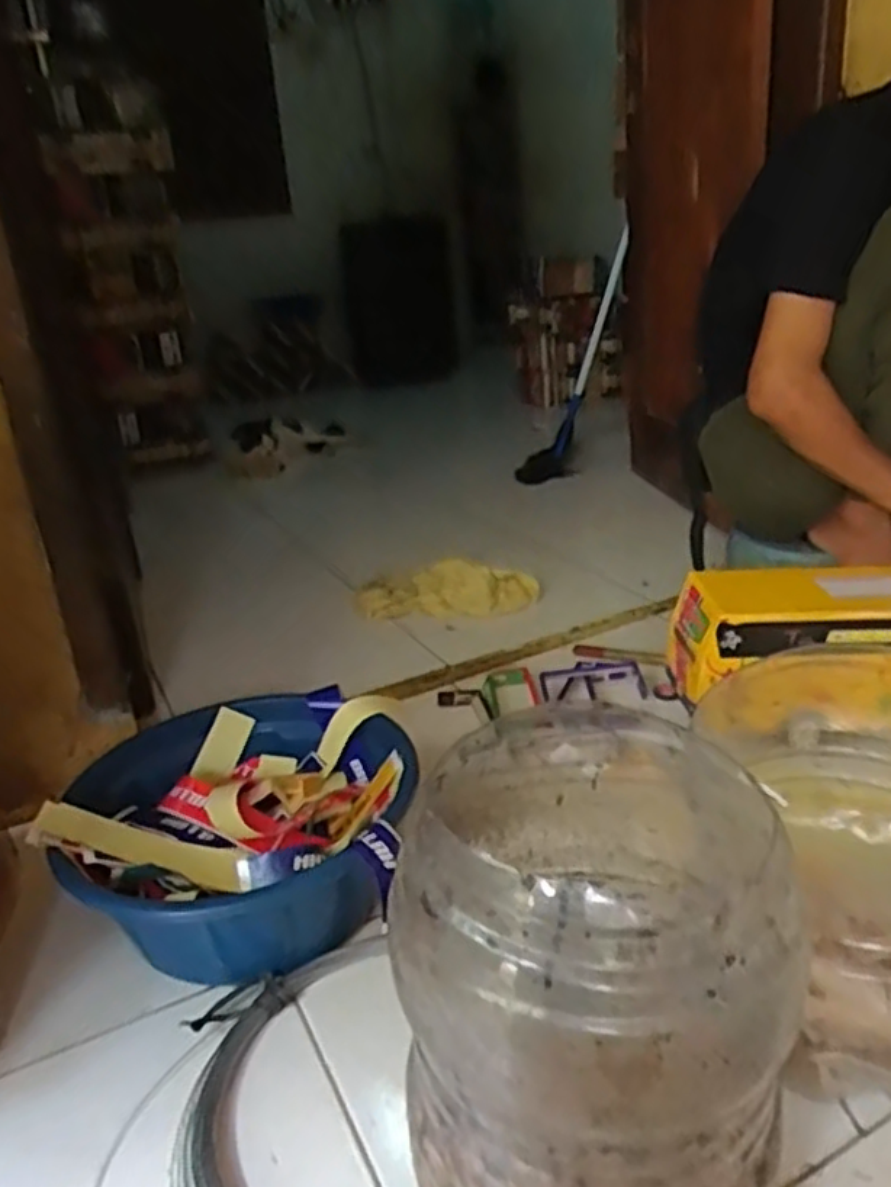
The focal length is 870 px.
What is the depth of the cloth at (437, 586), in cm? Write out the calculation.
Opposite edges: (358, 592), (540, 592)
Actual size ≈ 32.5 cm
Size in pixels = 540 − 358 = 182 px
Distance = focal length × actual size ÷ size in pixels = 870 × 32.5 ÷ 182 = 155.4 cm
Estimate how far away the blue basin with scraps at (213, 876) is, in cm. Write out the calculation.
Opposite edges: (29, 834), (398, 834)
Actual size ≈ 38.7 cm
Size in pixels = 398 − 29 = 369 px
Distance = focal length × actual size ÷ size in pixels = 870 × 38.7 ÷ 369 = 91.2 cm
